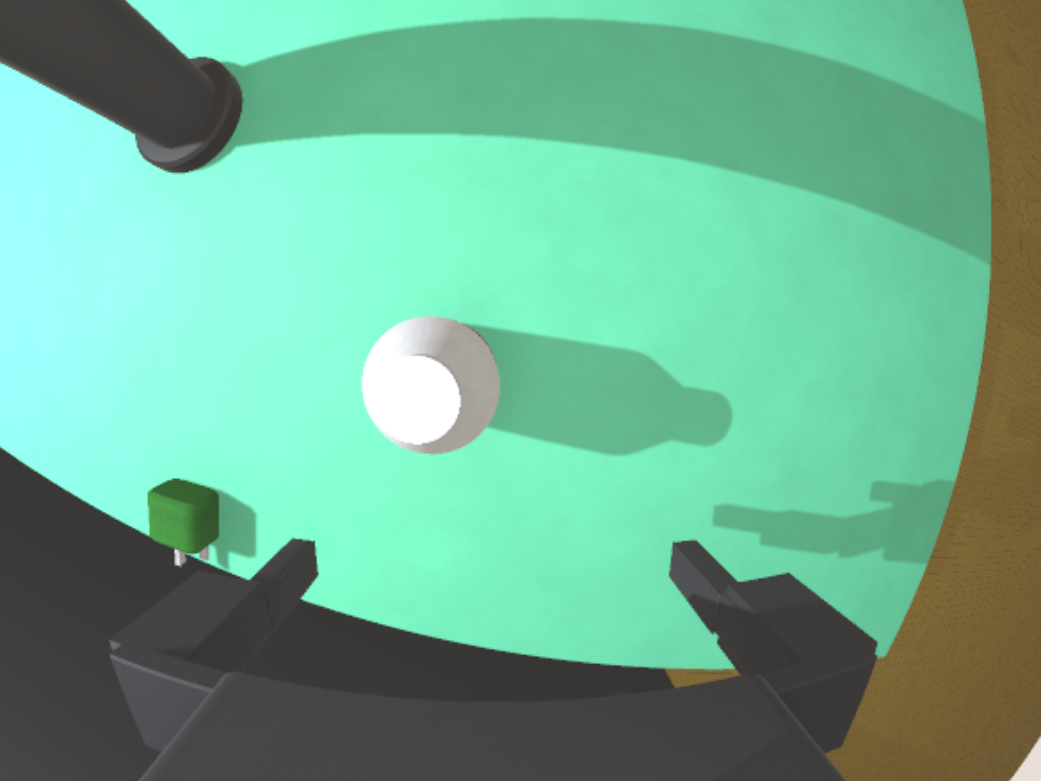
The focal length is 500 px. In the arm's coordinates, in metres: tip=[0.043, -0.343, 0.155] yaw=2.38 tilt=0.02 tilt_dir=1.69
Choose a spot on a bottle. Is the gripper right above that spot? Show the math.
Bottle: at (427, 386)
Spot straight below the gripper: (488, 437)
Gap right in the image ≈ -0.022 m
Gap up in the image ≈ 0.048 m
Image right, in the arm's axes = (cos(yaw), sin(yaw)) = (cos(2.38), sin(2.38)) = (-0.724, 0.690)
Image up, in the arm's axes = (-sin(yaw), cos(yaw)) = (-0.690, -0.724)
Move = gap right × image right + gap up × image up = -0.022 × (-0.724, 0.690) + 0.048 × (-0.690, -0.724) = (-0.017, -0.050) m
Target = tip + move = (0.043, -0.343) + (-0.017, -0.050) = (0.026, -0.393) m
Length of the move = √((-0.017)² + (-0.050)²) = 0.053 m
Lined up (within 0.02 m)? 0.053 ≥ 0.02, so no
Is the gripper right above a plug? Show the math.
Plug: at (184, 516)
Spot straight below the gripper: (488, 437)
Gap right in the image ≈ -0.198 m
Gap up in the image ≈ -0.055 m
Image right, in the arm's axes = (cos(yaw), sin(yaw)) = (cos(2.38), sin(2.38)) = (-0.724, 0.690)
Image up, in the arm's axes = (-sin(yaw), cos(yaw)) = (-0.690, -0.724)
Move = gap right × image right + gap up × image up = -0.198 × (-0.724, 0.690) + (-0.055) × (-0.690, -0.724) = (0.181, -0.097) m
Target = tip + move = (0.043, -0.343) + (0.181, -0.097) = (0.224, -0.440) m
Length of the move = √(0.181² + (-0.097)²) = 0.205 m
Lined up (within 0.02 m)? 0.205 ≥ 0.02, so no
